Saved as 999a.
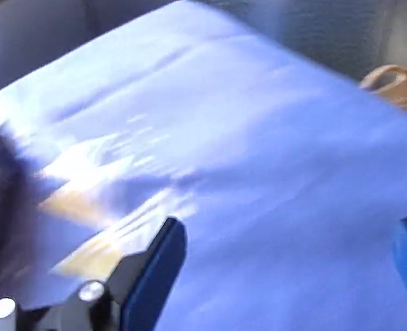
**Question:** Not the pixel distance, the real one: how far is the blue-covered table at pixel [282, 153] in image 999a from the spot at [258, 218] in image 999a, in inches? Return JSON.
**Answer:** {"answer_in": 2.0}

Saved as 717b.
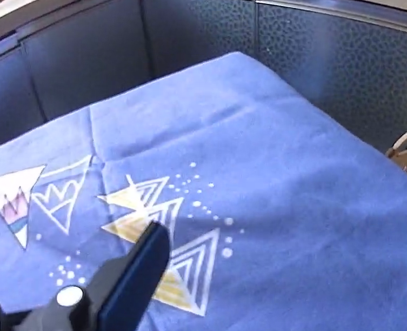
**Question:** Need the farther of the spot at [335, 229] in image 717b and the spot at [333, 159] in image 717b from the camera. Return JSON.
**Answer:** {"answer": "spot at [333, 159] in image 717b"}

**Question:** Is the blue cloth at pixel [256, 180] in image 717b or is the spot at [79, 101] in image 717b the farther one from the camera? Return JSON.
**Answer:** {"answer": "spot at [79, 101] in image 717b"}

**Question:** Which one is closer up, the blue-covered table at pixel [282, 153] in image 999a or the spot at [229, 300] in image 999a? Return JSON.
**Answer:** {"answer": "spot at [229, 300] in image 999a"}

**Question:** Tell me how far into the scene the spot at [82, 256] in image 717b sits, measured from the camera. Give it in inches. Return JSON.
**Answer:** {"answer_in": 10.5}

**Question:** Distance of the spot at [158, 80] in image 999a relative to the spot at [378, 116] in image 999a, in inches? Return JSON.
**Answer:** {"answer_in": 7.4}

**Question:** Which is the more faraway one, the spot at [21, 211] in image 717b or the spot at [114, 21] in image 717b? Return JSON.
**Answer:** {"answer": "spot at [114, 21] in image 717b"}

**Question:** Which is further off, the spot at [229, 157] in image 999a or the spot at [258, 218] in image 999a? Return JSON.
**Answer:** {"answer": "spot at [229, 157] in image 999a"}

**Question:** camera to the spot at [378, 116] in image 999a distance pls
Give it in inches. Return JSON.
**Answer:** {"answer_in": 8.9}

